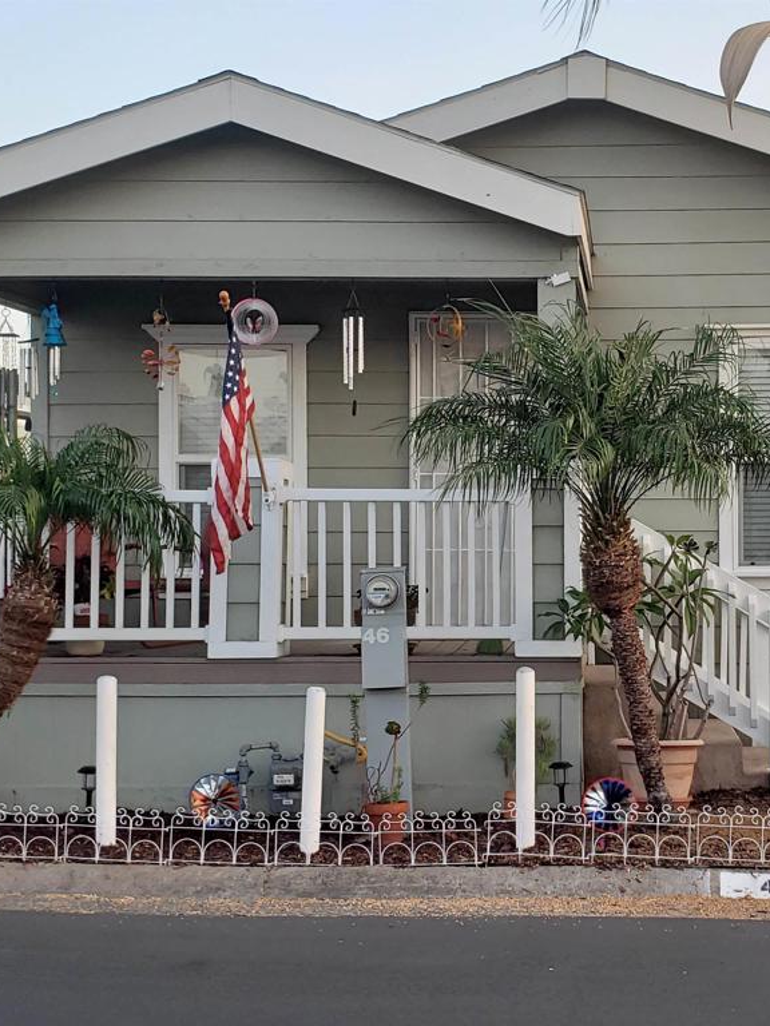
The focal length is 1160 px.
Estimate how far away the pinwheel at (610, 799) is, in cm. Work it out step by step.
Edge pixels: (582, 802), (632, 802)
Physical size ≈ 26.7 cm
Size in the image = 632 - 582 = 50 px
Depth = focal length × physical size / size in the image = 1160 × 26.7 / 50 = 619.4 cm
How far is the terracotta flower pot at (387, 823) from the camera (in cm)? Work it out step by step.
Edge pixels: (387, 801), (387, 847)
Physical size ≈ 23.3 cm
Size in the image = 847 - 801 = 46 px
Depth = focal length × physical size / size in the image = 1160 × 23.3 / 46 = 587.6 cm
